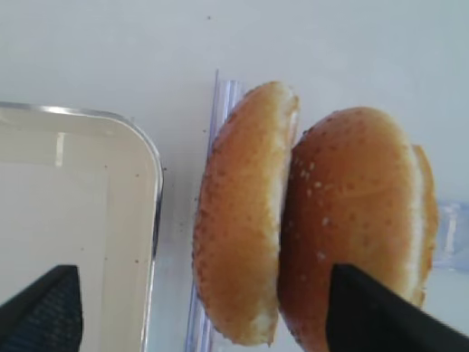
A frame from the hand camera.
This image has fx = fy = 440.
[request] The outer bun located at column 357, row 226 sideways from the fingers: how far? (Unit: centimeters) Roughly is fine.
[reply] Centering the tool tip on the outer bun located at column 357, row 226 calls for a sideways translation of 4 centimeters to the right.
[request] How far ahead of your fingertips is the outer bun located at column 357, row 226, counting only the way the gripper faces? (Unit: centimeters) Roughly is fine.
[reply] Along where the gripper points, the separation between its tips and the outer bun located at column 357, row 226 is 1 centimeter.
